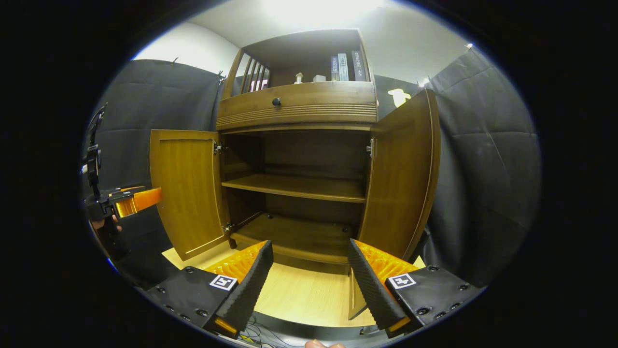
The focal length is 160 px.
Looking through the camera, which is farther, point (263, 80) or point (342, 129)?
point (263, 80)

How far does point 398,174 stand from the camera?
215mm

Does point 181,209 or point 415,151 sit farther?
point 181,209

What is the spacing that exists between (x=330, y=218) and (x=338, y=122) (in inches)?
22.94

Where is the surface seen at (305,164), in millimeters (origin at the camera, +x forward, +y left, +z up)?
(759, 22, 77)

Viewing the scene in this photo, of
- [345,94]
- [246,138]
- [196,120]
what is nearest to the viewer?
[345,94]

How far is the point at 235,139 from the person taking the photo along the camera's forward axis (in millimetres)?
583

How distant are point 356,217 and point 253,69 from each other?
3.398 feet

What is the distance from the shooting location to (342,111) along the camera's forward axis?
0.36 metres

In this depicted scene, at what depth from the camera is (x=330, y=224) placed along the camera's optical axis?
75.7 centimetres

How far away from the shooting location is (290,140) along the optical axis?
75.4cm

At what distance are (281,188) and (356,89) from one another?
1.329ft

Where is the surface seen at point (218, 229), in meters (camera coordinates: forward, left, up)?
(0.524, 0.377, -0.240)

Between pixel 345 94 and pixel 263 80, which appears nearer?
pixel 345 94

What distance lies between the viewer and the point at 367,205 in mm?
369

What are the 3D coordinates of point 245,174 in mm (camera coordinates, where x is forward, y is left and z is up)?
(672, 302, 16)

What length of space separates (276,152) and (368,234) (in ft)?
2.05

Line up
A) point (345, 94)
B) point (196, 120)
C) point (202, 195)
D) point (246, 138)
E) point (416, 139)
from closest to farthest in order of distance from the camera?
point (416, 139)
point (345, 94)
point (202, 195)
point (246, 138)
point (196, 120)

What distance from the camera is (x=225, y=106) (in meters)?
0.45

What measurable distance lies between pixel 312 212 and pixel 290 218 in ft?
0.43

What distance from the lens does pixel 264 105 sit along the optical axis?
41.4 centimetres

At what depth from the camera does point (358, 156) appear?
27.16 inches

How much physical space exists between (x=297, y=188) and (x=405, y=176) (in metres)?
0.36
